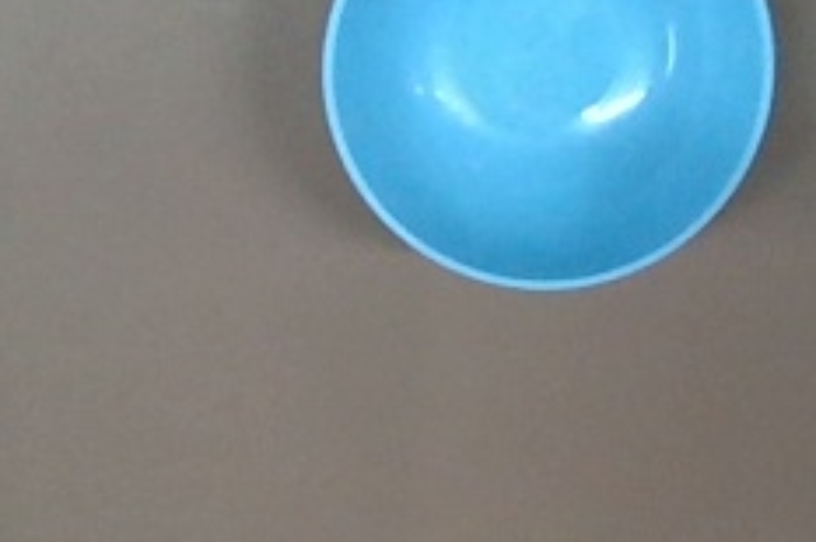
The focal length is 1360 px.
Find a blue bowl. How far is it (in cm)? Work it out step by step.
Position in the image: (551, 29)
Edge pixels: (323, 68), (772, 68)
Span in the image = 772 - 323 = 449 px
Physical span ~ 13.5 cm
Depth = focal length * physical span / span in the image = 1360 * 13.5 / 449 = 40.9 cm
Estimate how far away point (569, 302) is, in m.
0.50
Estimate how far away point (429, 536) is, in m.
0.54
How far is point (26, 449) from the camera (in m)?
0.52
